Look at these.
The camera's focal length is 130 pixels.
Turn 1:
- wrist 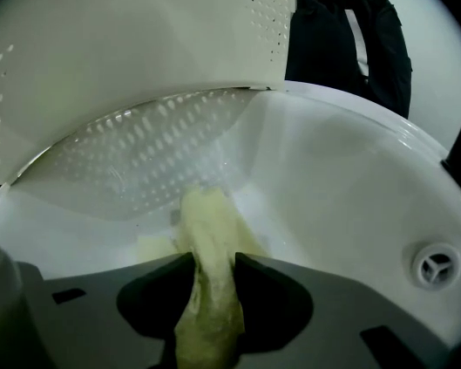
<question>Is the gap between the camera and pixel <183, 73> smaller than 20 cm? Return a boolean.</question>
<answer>true</answer>
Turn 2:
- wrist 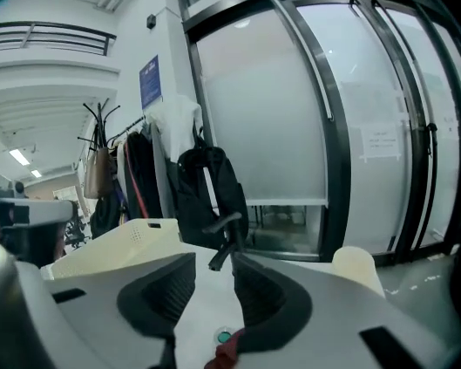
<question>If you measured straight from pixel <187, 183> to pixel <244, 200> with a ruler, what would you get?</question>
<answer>approximately 27.1 cm</answer>
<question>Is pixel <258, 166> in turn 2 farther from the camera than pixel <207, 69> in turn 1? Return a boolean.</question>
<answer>true</answer>
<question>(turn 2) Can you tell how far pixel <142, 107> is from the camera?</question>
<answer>approximately 95.6 cm</answer>
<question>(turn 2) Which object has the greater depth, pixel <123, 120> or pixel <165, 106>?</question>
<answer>pixel <123, 120></answer>
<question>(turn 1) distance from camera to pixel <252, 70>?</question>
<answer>approximately 10.8 cm</answer>
